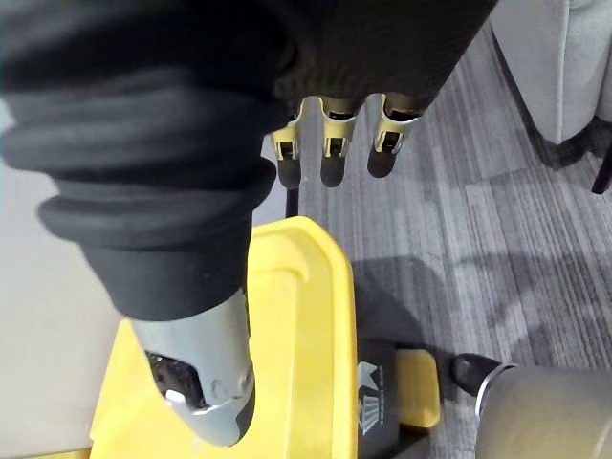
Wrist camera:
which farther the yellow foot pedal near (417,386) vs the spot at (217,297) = yellow foot pedal near (417,386)
